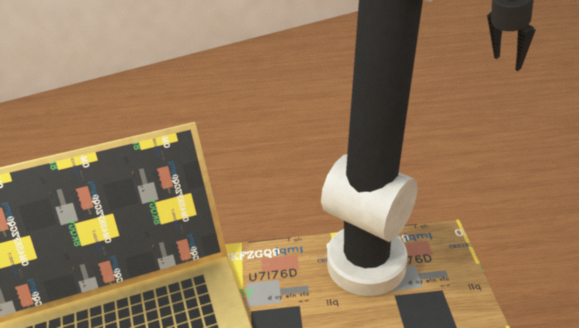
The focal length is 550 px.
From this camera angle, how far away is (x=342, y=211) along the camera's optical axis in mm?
733

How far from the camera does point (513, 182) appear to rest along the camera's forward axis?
2.20 meters

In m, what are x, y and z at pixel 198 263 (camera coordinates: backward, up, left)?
(-0.848, -0.153, 0.141)

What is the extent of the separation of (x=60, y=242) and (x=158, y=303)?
0.543 ft

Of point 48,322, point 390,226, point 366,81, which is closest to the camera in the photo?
point 366,81

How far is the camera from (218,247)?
85.2 centimetres

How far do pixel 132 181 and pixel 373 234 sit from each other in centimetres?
35.5

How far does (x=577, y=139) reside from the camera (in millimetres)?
2394

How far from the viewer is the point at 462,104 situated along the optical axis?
8.722 ft

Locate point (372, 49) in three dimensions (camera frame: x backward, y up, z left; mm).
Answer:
(-603, 126, -91)

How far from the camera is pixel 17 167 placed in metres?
0.76

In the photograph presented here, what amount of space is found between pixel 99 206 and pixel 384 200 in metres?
0.41

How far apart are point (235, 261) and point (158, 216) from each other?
0.467 feet

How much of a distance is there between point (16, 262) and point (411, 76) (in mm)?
596

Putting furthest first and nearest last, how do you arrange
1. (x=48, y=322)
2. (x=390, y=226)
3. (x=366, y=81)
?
1. (x=48, y=322)
2. (x=390, y=226)
3. (x=366, y=81)

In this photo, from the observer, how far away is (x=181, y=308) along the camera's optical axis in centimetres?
78.4

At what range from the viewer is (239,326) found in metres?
0.76

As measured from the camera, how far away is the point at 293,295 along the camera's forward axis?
2.647 ft

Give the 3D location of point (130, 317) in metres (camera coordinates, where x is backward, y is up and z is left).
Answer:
(-0.779, -0.217, 0.226)

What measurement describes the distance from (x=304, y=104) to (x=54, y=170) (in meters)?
2.04

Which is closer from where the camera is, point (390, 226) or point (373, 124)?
point (373, 124)

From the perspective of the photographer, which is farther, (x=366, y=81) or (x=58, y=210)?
(x=58, y=210)
